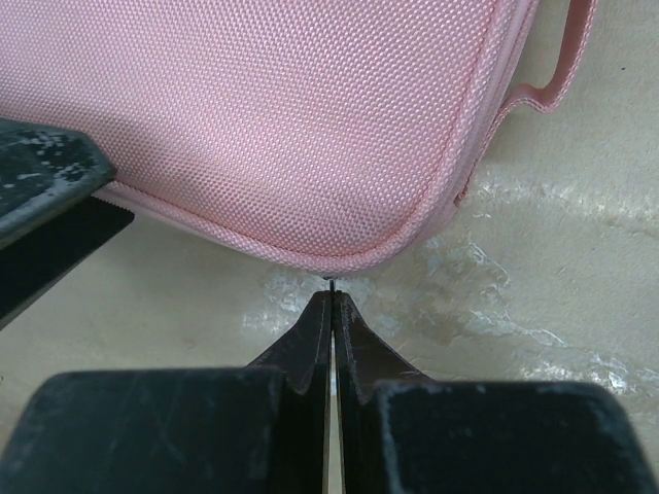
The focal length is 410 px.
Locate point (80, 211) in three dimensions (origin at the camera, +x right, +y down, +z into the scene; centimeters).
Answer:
(-10.3, -1.7, 16.1)

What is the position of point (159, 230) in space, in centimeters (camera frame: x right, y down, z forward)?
(-10.5, -1.4, 23.7)

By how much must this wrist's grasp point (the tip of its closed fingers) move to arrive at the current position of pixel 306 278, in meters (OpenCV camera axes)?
(-0.015, -0.005, 0.065)

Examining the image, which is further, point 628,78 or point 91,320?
point 91,320

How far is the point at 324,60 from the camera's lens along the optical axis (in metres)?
0.106

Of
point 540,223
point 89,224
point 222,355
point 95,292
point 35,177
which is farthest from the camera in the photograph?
point 95,292

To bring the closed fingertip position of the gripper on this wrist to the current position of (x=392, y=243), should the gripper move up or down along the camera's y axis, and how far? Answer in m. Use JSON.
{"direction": "up", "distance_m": 0.021}

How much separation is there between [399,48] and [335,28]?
0.058 feet

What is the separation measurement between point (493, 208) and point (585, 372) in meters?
0.085

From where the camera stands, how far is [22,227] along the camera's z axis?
8.8 centimetres

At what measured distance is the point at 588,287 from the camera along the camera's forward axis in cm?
18.1

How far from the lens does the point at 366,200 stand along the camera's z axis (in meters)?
0.109

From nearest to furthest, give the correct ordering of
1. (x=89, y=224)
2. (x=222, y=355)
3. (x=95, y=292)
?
(x=89, y=224) → (x=222, y=355) → (x=95, y=292)

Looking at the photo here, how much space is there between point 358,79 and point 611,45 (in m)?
0.143

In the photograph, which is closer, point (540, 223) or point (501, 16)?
point (501, 16)

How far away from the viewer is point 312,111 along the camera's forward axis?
0.356 ft

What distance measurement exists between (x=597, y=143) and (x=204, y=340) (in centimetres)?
22.2

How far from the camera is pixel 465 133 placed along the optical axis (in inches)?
4.07

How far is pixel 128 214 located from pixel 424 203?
12.9cm

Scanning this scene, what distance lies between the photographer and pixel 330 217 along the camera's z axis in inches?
4.37

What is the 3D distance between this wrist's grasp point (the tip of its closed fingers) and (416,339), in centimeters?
7.0

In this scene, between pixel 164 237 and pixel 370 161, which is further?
pixel 164 237

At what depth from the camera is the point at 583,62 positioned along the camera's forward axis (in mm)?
179

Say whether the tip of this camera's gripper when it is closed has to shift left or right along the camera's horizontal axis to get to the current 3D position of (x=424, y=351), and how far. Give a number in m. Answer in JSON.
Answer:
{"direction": "right", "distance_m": 0.044}

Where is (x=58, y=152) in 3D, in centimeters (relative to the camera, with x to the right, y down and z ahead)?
(-6.7, -2.4, 9.5)

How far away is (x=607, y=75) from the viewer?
17.7cm

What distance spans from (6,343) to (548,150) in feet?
1.139
